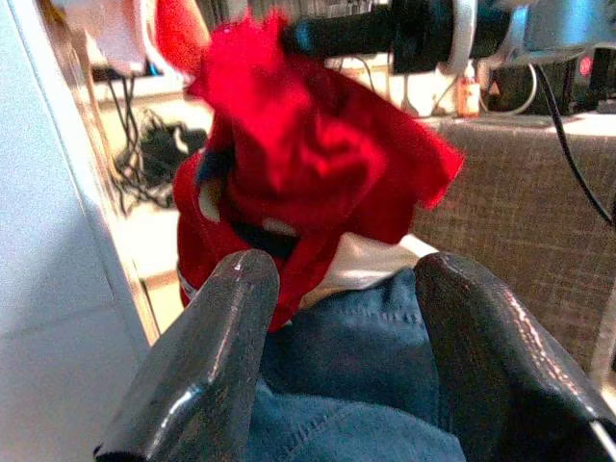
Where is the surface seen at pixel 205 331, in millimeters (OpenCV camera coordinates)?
(-18, 17, 65)

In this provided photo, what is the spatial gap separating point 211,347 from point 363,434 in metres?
0.20

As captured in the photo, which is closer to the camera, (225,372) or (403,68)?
(225,372)

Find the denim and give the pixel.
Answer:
(346, 384)

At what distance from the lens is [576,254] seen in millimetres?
543

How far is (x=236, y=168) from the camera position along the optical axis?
1.013 feet

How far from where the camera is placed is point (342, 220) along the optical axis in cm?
32.7

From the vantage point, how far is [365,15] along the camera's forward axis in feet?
0.84

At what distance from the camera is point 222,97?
258mm

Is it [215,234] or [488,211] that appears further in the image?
[488,211]

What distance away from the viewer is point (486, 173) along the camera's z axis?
637 mm

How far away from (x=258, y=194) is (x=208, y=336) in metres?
0.25

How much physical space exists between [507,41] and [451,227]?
491 mm

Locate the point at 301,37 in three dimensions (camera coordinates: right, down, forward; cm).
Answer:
(-0.7, -13.2, 26.7)

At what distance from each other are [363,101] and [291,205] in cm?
9.4

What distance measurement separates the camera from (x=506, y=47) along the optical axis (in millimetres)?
249

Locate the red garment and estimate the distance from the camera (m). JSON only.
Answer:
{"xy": [309, 174], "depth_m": 0.283}

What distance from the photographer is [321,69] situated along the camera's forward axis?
27.6cm
